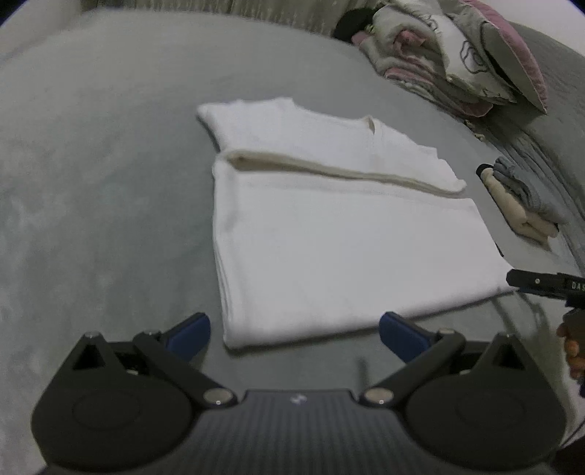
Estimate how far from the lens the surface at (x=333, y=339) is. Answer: about 0.179 meters
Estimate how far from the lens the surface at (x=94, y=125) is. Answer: about 0.222 meters
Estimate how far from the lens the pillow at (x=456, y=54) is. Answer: about 0.626 meters
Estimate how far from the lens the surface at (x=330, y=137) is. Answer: about 0.328 meters
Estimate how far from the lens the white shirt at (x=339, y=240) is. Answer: about 0.228 meters
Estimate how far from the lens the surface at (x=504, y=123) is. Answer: about 0.761 meters
